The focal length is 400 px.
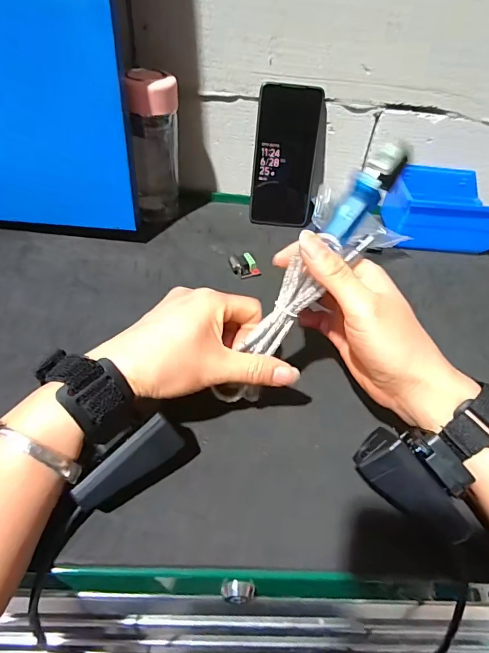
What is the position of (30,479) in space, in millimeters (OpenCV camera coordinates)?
(-111, 79, 208)

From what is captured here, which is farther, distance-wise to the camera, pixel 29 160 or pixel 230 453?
pixel 29 160

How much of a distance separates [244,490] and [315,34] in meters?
0.473

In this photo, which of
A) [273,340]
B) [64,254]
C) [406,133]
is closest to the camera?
[273,340]

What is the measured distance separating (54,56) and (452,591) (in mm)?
919

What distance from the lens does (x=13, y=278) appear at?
404mm

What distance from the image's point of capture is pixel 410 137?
1.682ft

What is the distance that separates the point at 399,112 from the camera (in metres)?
0.496

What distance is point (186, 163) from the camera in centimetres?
53.4

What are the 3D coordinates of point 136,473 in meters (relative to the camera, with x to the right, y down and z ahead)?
(-0.067, 0.091, 0.248)

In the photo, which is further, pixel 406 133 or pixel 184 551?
pixel 406 133

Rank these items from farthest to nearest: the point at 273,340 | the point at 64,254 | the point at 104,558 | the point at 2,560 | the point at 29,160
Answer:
the point at 29,160
the point at 64,254
the point at 273,340
the point at 104,558
the point at 2,560

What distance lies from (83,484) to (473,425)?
231 millimetres

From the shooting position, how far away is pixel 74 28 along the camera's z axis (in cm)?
70.7

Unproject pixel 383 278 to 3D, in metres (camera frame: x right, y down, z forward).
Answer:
(0.093, -0.032, 0.269)

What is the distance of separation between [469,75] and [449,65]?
0.091 ft

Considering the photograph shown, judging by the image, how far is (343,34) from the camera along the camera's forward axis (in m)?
0.445

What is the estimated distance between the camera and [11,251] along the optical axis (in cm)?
43.9

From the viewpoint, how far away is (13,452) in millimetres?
210

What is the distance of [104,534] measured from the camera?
0.807 feet

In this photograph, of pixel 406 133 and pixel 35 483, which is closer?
pixel 35 483

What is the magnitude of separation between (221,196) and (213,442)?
1.231 ft

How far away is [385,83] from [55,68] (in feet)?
1.920
